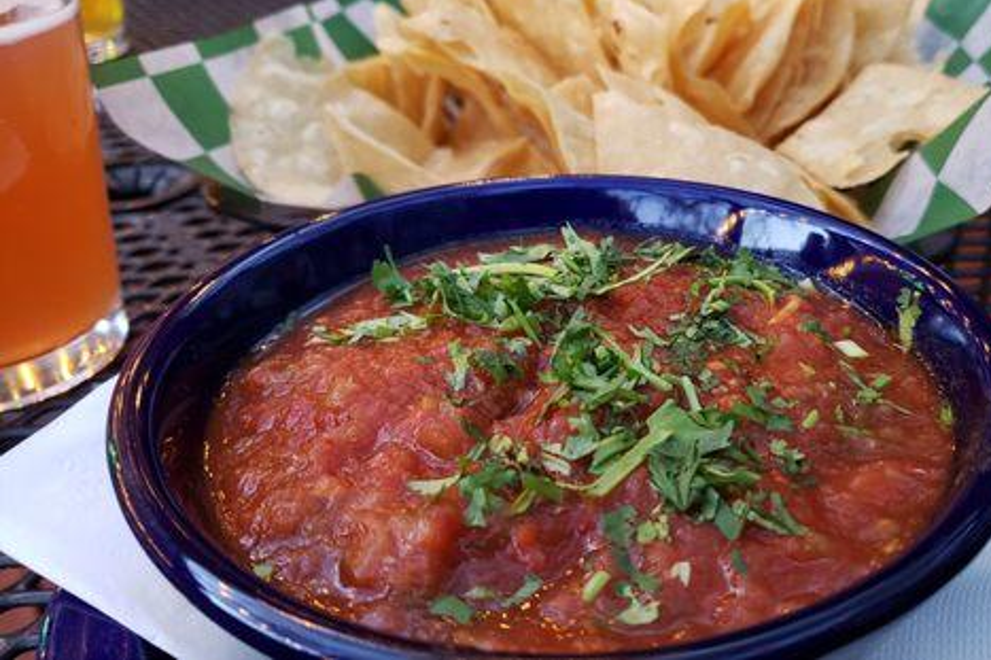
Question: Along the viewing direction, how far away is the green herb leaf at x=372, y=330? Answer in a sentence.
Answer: Looking through the camera, the green herb leaf at x=372, y=330 is about 31.6cm away.

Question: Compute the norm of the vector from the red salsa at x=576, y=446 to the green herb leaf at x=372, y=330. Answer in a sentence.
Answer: The 3D distance between the red salsa at x=576, y=446 and the green herb leaf at x=372, y=330 comes to 5.4cm.

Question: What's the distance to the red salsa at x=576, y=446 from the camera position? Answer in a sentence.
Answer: The red salsa at x=576, y=446 sits 28.2cm from the camera.

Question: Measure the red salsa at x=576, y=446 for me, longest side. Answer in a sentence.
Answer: The longest side of the red salsa at x=576, y=446 is approximately 11.8cm.

